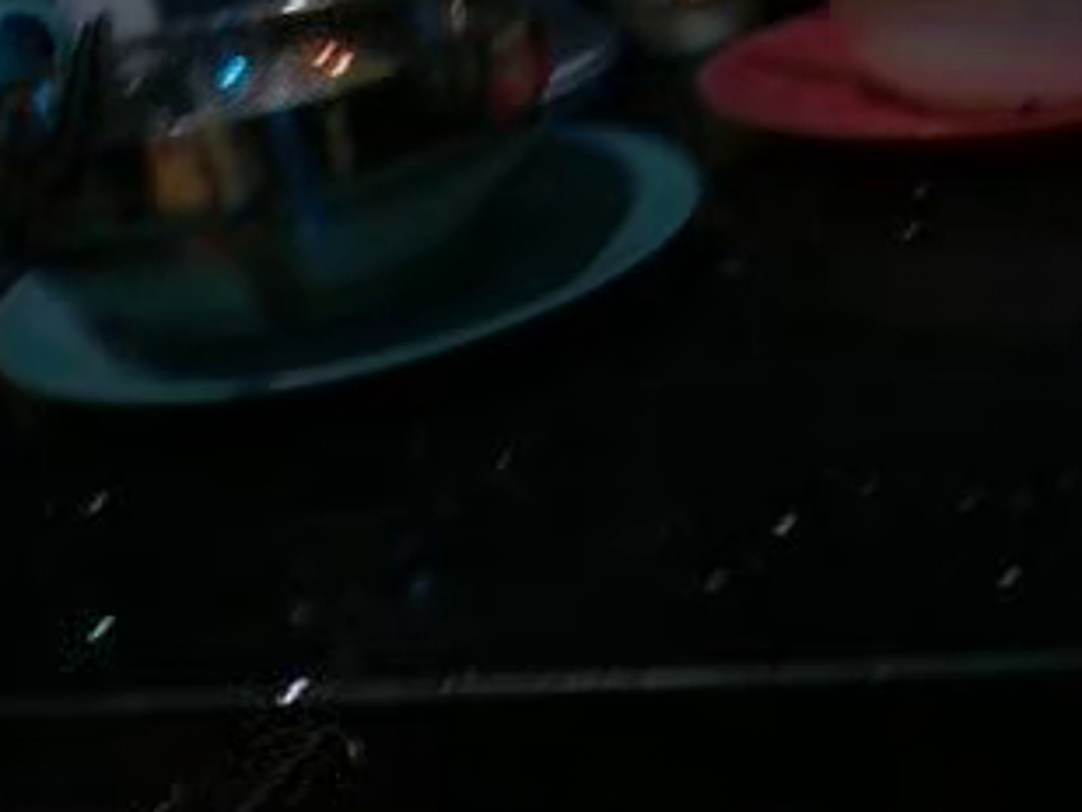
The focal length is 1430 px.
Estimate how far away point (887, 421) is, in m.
0.329
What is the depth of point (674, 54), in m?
0.676
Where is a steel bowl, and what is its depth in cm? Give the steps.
Location: (166, 204)
Edges: (25, 235), (542, 93)
Span in the image = √((542 − 25)² + (235 − 93)²) = 536 px
Physical span ≈ 14.6 cm
Distance from the camera = focal length × physical span ÷ span in the image = 1430 × 14.6 ÷ 536 = 39.0 cm
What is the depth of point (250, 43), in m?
0.465
